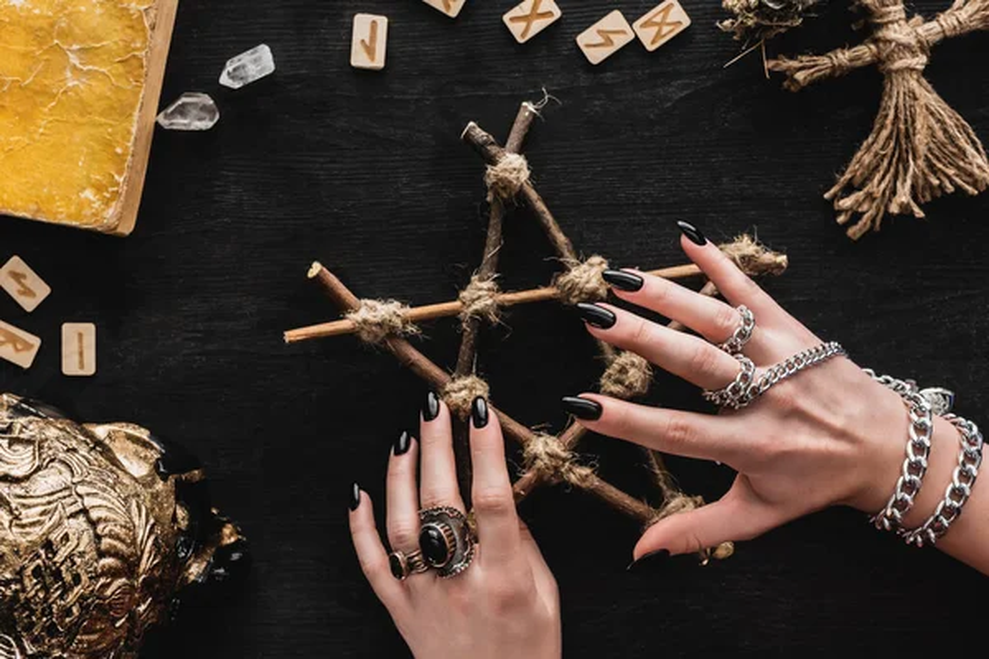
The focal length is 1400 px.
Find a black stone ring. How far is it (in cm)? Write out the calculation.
Location: (445, 539)
Edge pixels: (435, 508), (457, 574)
Size in pixels = √((457 − 435)² + (574 − 508)²) = 70 px
Actual size ≈ 3.4 cm
Depth = focal length × actual size ÷ size in pixels = 1400 × 3.4 ÷ 70 = 68.0 cm
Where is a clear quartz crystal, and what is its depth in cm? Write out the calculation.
Location: (190, 112)
Edge pixels: (159, 119), (216, 109)
Size in pixels = √((216 − 159)² + (119 − 109)²) = 58 px
Actual size ≈ 3.2 cm
Depth = focal length × actual size ÷ size in pixels = 1400 × 3.2 ÷ 58 = 77.2 cm
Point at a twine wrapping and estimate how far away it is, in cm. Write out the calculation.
Location: (556, 462)
Edge pixels: (526, 445), (592, 483)
Size in pixels = √((592 − 526)² + (483 − 445)²) = 76 px
Actual size ≈ 3.9 cm
Depth = focal length × actual size ÷ size in pixels = 1400 × 3.9 ÷ 76 = 71.8 cm
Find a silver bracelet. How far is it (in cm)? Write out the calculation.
Location: (912, 453)
Edge pixels: (899, 529), (914, 386)
Size in pixels = √((914 − 899)² + (529 − 386)²) = 144 px
Actual size ≈ 7.2 cm
Depth = focal length × actual size ÷ size in pixels = 1400 × 7.2 ÷ 144 = 70.0 cm
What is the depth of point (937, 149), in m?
0.749
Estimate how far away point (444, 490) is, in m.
0.712
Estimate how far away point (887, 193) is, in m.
0.755
